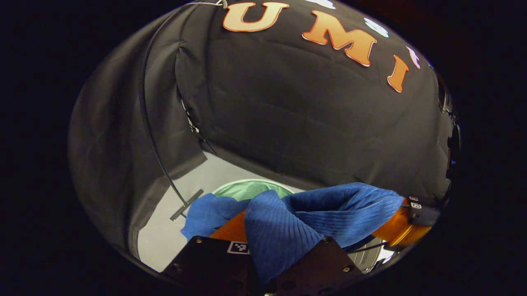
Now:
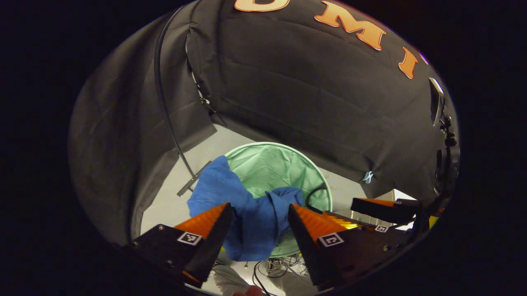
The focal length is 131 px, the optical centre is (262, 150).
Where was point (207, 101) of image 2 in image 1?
[197, 129]
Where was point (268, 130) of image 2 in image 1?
[257, 159]
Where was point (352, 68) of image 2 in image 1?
[339, 93]
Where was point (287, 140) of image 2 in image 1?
[276, 168]
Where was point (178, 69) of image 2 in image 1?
[167, 94]
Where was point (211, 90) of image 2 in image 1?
[200, 117]
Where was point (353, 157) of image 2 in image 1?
[343, 179]
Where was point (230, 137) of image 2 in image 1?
[220, 165]
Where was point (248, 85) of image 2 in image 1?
[236, 115]
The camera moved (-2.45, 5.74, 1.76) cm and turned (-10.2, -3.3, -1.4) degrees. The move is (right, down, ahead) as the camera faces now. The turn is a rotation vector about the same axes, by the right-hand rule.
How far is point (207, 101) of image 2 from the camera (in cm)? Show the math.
In image 1: (197, 129)
Lens distortion: too large to triangulate
Depth by eye: about 79.1 cm
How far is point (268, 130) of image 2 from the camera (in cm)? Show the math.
In image 1: (257, 159)
Lens distortion: small
Corrected for the turn = (257, 159) rotated by (10.2, 3.3, 1.4) degrees = (265, 136)
Disparity in y = 136 - 130 = 6 px, too small to triangulate
Depth by eye: about 86.5 cm
